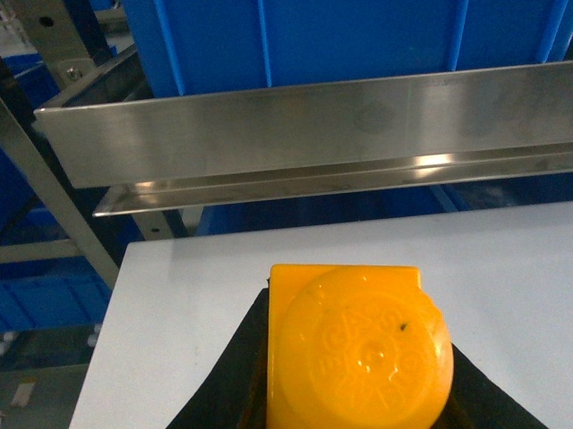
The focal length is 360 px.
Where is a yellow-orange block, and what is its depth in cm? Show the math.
Location: (358, 348)
Edges: (269, 347), (451, 347)
Span in the image = 451 - 269 = 182 px
Real span: about 3.3 cm
Depth = focal length * real span / span in the image = 360 * 3.3 / 182 = 6.5 cm
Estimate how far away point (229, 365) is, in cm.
6.5
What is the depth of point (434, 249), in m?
0.377
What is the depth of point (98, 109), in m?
0.270
